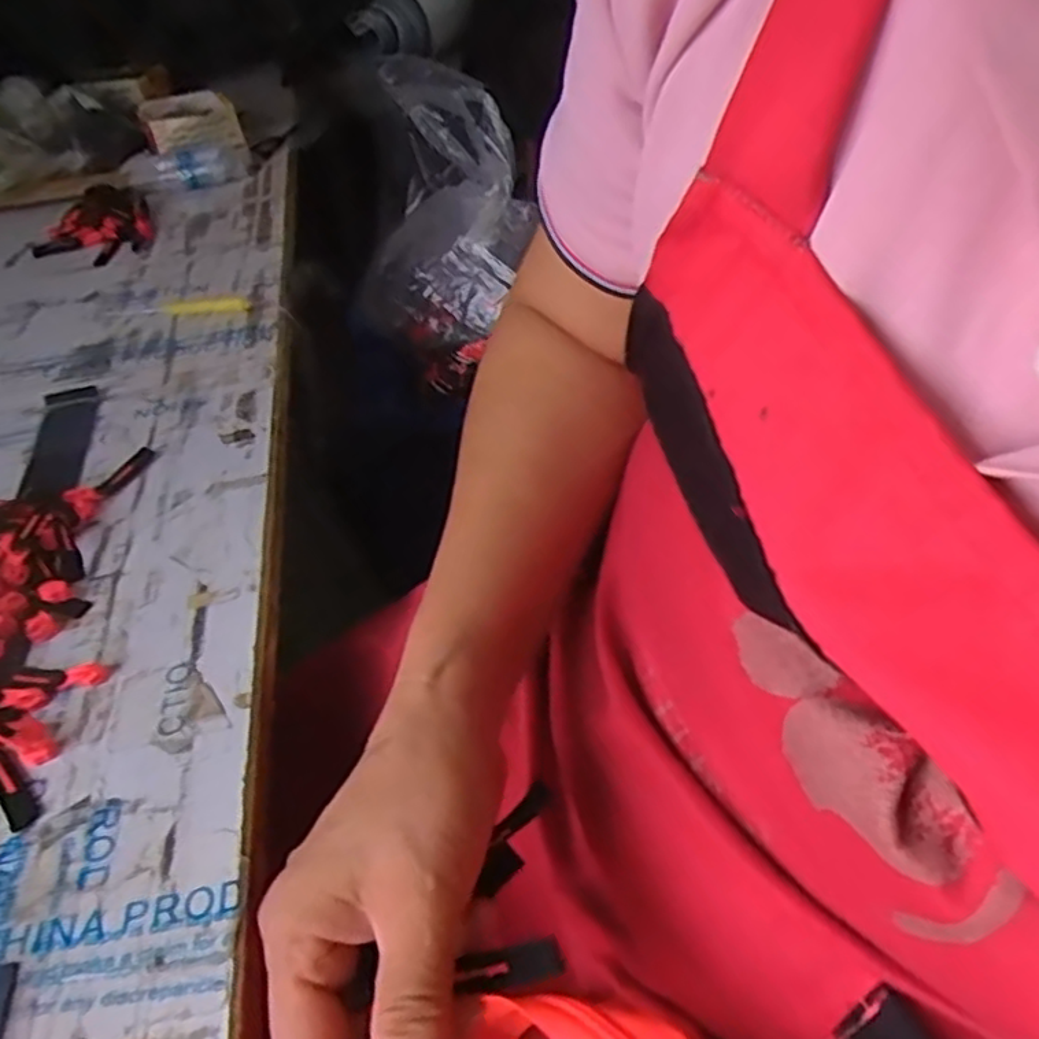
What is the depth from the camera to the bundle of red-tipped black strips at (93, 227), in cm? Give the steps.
Edges: (31, 251), (148, 207)
Real span across the view ~ 12.7 cm
Span in the image = sqrt((148 - 31)**2 + (251 - 207)**2) = 125 px
Focal length ~ 790 px
Distance from the camera = focal length * real span / span in the image = 790 * 12.7 / 125 = 80.3 cm
